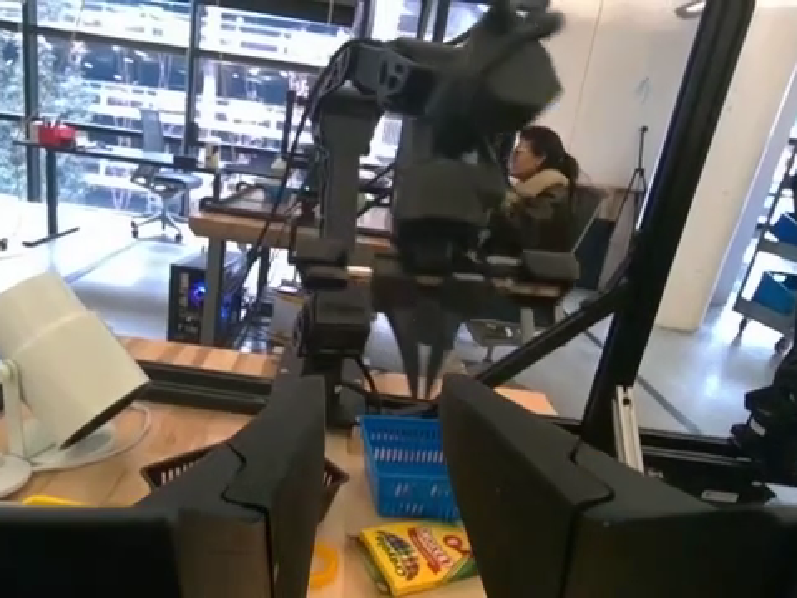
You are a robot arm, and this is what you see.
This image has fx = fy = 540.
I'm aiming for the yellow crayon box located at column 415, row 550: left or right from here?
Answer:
right
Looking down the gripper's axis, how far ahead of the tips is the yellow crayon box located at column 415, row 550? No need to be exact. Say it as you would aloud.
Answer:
eleven inches
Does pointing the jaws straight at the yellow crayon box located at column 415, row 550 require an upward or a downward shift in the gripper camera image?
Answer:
down
